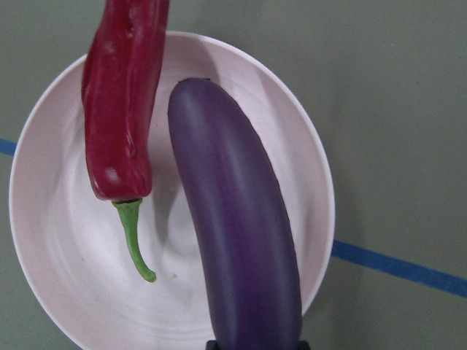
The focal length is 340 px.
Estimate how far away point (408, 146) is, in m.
0.20
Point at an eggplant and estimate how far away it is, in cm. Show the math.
Position in the image: (236, 240)
Opposite edges: (193, 223), (285, 207)
Span in pixels = √((285 − 193)² + (223 − 207)²) = 93 px
True span ≈ 4.4 cm
Distance from the camera = focal length × true span / span in pixels = 340 × 4.4 / 93 = 16.1 cm
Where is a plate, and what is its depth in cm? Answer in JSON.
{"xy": [66, 292], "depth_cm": 22.5}
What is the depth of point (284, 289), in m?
0.15
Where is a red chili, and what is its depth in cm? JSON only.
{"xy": [124, 95], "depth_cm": 17.9}
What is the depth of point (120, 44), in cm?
17.4
